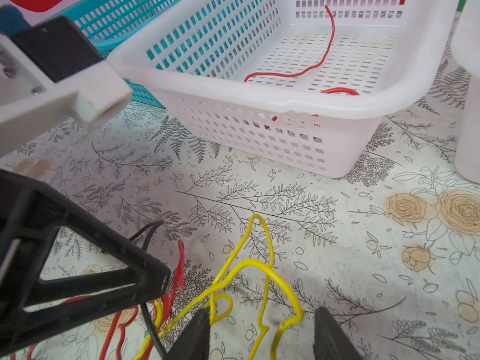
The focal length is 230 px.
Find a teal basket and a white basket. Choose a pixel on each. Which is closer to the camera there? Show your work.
Teal basket: pixel (111, 15), depth ≈ 42.3 cm
White basket: pixel (230, 33), depth ≈ 31.7 cm
Depths: 31.7 < 42.3
Answer: white basket
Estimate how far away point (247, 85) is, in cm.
13.8
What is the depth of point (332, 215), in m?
0.198
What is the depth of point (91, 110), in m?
0.120
